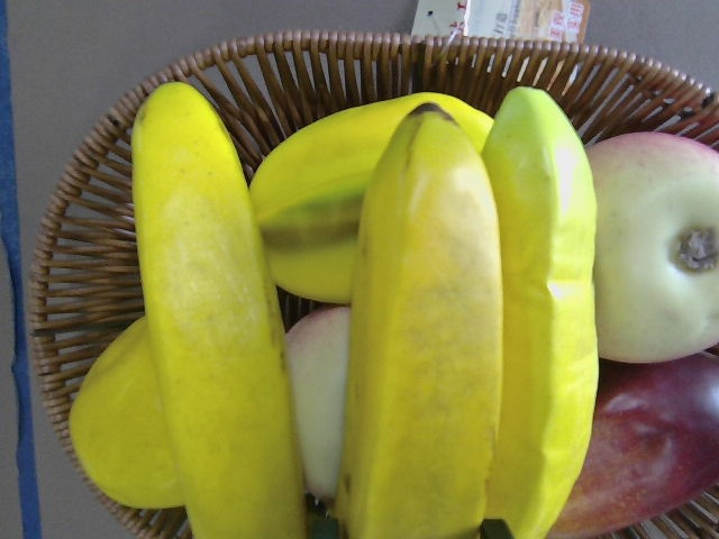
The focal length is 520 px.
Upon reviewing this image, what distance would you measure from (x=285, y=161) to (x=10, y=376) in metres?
0.191

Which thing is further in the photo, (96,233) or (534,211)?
(96,233)

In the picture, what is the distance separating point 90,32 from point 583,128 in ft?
0.710

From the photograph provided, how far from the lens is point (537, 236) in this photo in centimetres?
14.1

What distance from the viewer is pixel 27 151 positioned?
0.239 metres

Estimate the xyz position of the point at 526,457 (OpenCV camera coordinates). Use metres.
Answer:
(0.047, 0.054, 0.149)

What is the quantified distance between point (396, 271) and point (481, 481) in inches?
2.28

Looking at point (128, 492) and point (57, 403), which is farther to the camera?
point (57, 403)

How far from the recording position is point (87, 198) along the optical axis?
8.14 inches

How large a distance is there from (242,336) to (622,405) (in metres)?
0.139

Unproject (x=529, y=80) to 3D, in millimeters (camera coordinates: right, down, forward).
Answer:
(63, -70, 193)

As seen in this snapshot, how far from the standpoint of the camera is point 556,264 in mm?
141

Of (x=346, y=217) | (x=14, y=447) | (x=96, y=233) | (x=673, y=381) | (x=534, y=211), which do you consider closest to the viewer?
(x=534, y=211)

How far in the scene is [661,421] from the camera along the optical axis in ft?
0.613

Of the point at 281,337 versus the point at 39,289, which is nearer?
the point at 281,337

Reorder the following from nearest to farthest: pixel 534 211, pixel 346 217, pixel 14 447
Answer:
pixel 534 211 → pixel 346 217 → pixel 14 447

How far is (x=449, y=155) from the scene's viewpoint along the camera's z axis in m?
0.129

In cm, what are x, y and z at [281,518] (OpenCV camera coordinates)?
(-2.3, 7.3, 15.2)

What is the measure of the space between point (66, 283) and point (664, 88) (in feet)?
0.793

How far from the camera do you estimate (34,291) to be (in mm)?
204

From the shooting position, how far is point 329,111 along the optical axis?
20.9 centimetres

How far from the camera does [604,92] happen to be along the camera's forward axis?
0.193 meters

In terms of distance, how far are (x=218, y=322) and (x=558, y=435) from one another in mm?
100
